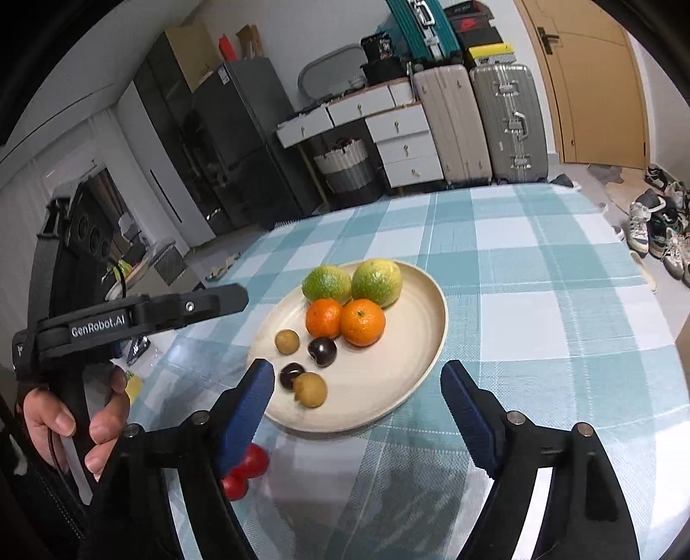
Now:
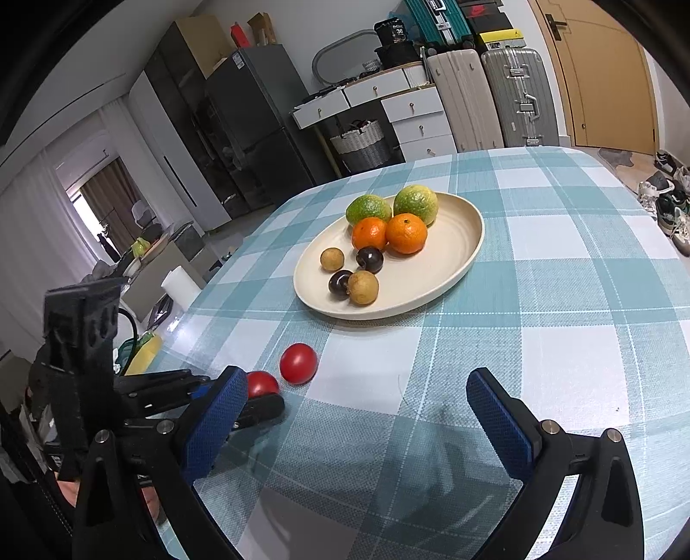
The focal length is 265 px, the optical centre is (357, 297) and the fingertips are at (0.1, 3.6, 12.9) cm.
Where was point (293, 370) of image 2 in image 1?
[243, 470]
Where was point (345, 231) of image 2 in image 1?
[303, 303]
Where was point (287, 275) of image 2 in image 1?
[248, 345]
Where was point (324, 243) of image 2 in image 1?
[283, 314]
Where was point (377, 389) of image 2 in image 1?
[324, 488]
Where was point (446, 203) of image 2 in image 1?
[411, 277]
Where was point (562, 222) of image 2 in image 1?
[544, 302]
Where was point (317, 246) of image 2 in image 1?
[276, 317]
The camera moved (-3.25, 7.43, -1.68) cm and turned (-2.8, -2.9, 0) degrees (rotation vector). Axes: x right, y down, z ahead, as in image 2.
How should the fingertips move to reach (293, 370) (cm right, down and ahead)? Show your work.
Same point in image 1: (243, 470)
Lens distortion: too large to triangulate
Depth ≈ 18.5 cm
Right of the camera ≈ -4.7 cm
Down from the camera ≈ 5.3 cm
From the fingertips = (right, down, depth) − fingertips = (-4.7, 5.3, 18.5) − (0.1, 3.6, 12.9) = (-4.8, 1.7, 5.6) cm
Would the fingertips close on that exact spot? no
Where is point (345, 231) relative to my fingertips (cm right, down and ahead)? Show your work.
Same point in image 1: (303, 303)
Lens distortion: small
With the camera's turn undone = (303, 303) rotated by (2.8, 2.9, 0) degrees = (317, 290)
Parallax in y = 290 − 231 = 59 px
Pixels from centre = 290 − 297 = -7 px
Depth = (focal length × move down − pixels from centre × move ahead) / parallax = (265 × 7.43 − (-7) × (-1.68)) / 59 = (1968.95 − 11.76) / 59 = 1957.19 / 59 = 33.2 cm
Right of the camera ≈ -1.6 cm
Down from the camera ≈ -8.5 cm
From the fingertips = (right, down, depth) − fingertips = (-1.6, -8.5, 33.2) − (0.1, 3.6, 12.9) = (-1.7, -12.1, 20.3) cm
Would the fingertips close on that exact spot? no
